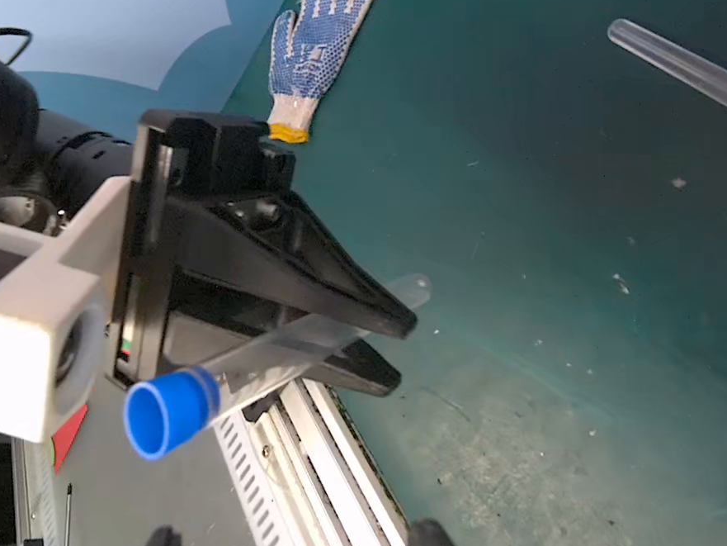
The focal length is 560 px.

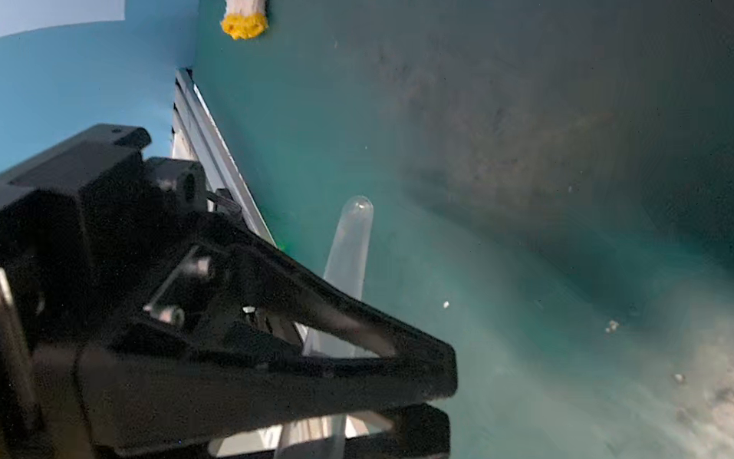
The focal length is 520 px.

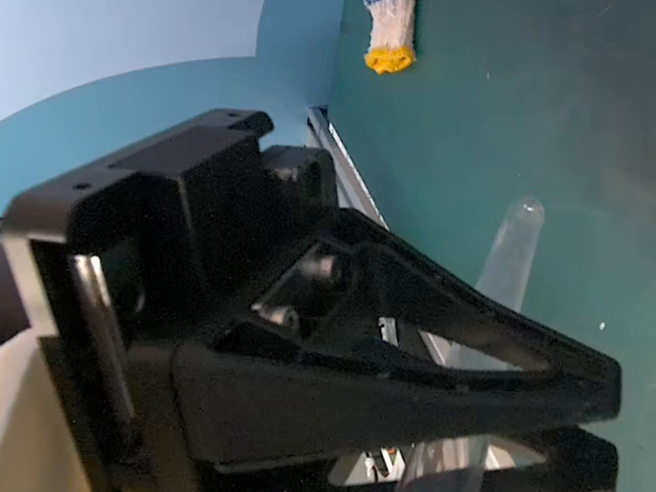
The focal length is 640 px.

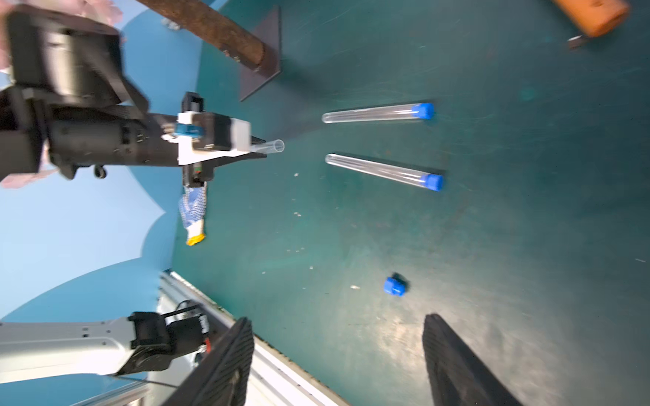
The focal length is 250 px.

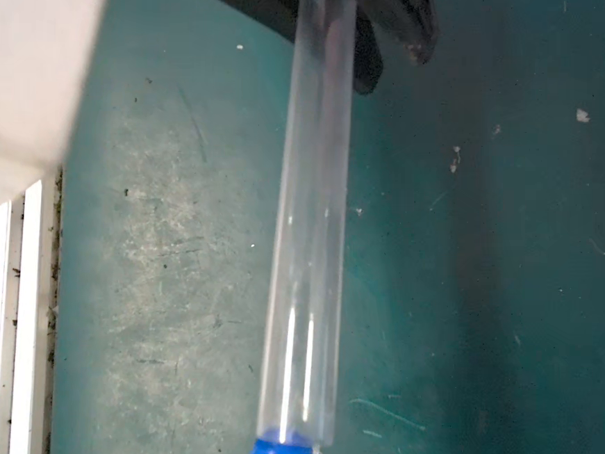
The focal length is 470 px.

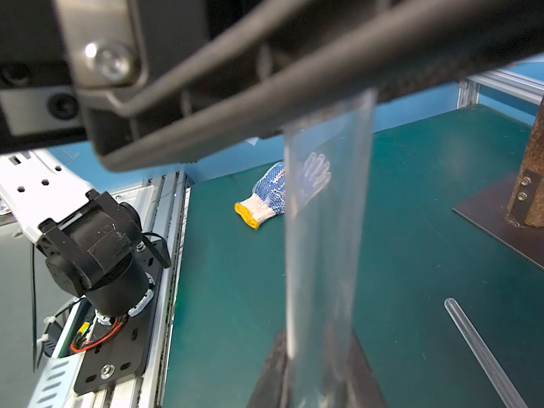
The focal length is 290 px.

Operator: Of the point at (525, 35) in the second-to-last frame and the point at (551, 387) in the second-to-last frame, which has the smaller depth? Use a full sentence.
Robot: Out of the point at (525, 35) in the second-to-last frame and the point at (551, 387) in the second-to-last frame, closest to the camera is the point at (551, 387) in the second-to-last frame.
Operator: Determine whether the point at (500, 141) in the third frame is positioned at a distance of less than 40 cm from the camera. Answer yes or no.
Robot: Yes.
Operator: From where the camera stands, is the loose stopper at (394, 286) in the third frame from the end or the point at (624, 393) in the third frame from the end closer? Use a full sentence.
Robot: Of the loose stopper at (394, 286) in the third frame from the end and the point at (624, 393) in the third frame from the end, the shallower in depth is the point at (624, 393) in the third frame from the end.
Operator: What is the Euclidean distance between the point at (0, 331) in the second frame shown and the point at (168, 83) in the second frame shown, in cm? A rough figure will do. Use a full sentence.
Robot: The 3D distance between the point at (0, 331) in the second frame shown and the point at (168, 83) in the second frame shown comes to 54 cm.
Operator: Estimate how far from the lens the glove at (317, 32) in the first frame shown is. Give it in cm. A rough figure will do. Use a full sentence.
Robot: The image puts the glove at (317, 32) in the first frame shown at a depth of 59 cm.
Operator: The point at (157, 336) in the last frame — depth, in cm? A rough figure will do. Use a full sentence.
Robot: The estimated depth of the point at (157, 336) in the last frame from the camera is 38 cm.
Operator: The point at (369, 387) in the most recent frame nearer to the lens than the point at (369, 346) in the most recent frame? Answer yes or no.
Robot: Yes.
